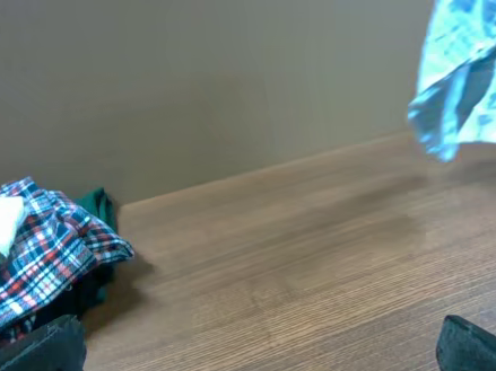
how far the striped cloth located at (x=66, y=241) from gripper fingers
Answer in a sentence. Distance from the claw tips to the striped cloth located at (x=66, y=241) is estimated at 12.1 inches.
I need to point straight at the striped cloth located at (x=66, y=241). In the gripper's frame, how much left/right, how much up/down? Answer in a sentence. The alignment correction needed for the striped cloth located at (x=66, y=241) in the tool frame is 7.3 inches to the left and 4.3 inches down.
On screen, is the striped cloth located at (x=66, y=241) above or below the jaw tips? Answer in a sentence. In the 2D image, the striped cloth located at (x=66, y=241) is above the jaw tips.
